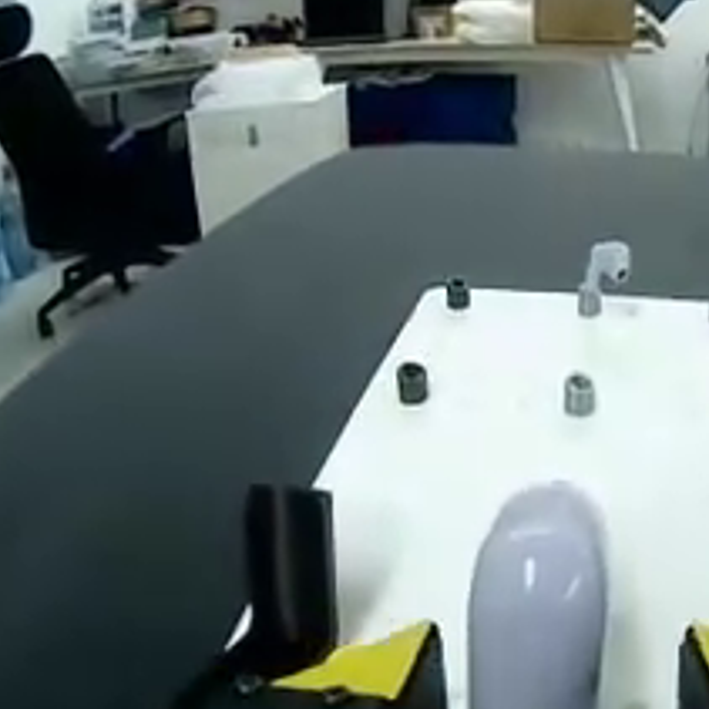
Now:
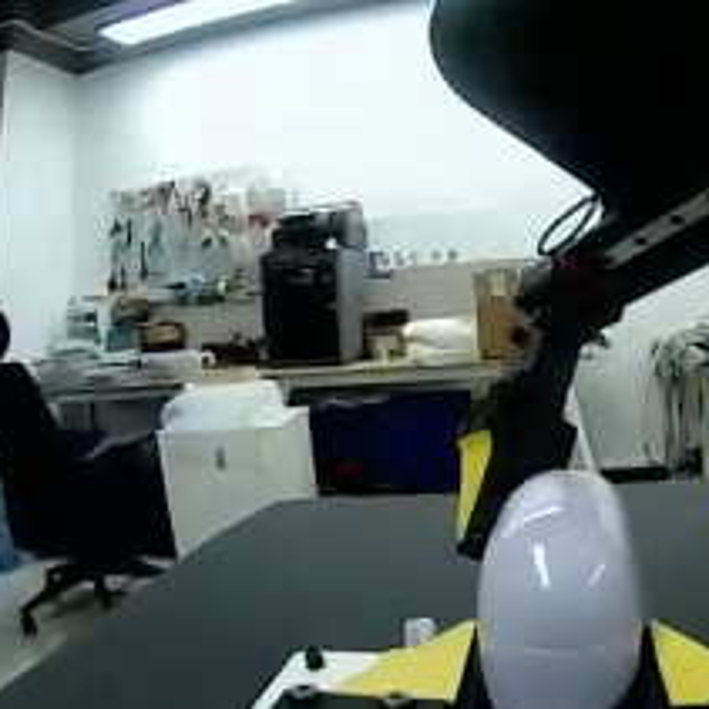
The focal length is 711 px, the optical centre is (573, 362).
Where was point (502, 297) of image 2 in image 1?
out of view
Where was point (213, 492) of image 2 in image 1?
[244, 168]
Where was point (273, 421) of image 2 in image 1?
[310, 96]
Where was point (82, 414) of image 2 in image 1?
[103, 108]
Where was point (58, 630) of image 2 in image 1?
[75, 327]
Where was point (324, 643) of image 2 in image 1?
[452, 284]
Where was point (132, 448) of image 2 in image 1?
[160, 131]
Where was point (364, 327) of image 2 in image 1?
[411, 5]
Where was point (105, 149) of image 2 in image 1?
out of view
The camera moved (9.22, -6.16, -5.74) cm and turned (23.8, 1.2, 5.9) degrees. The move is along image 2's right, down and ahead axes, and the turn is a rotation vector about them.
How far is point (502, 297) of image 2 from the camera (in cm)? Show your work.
Same point in image 1: out of view, so can't triangulate
Depth ≈ 254.3 cm
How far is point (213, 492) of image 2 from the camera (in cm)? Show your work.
Same point in image 1: (244, 168)
Lens distortion: too large to triangulate
Depth ≈ 207.8 cm
